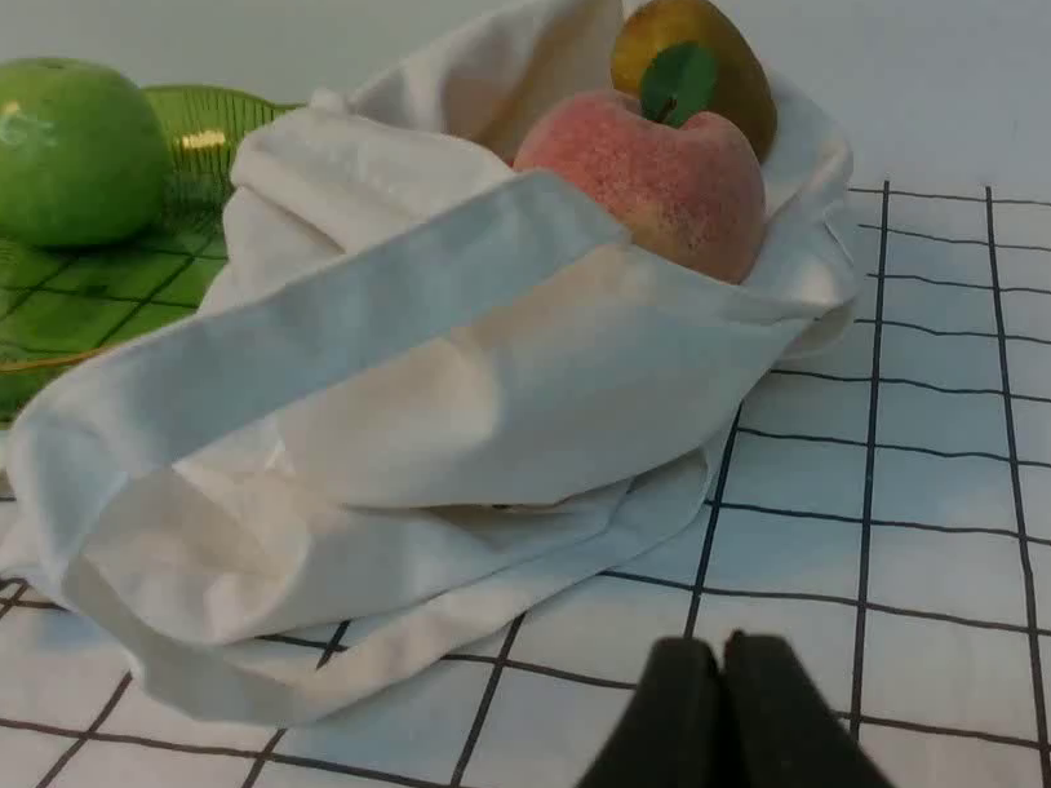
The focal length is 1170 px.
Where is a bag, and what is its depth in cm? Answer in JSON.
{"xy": [413, 435], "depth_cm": 29.1}
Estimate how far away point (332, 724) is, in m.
0.298
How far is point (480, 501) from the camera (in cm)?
31.1
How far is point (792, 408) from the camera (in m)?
0.418
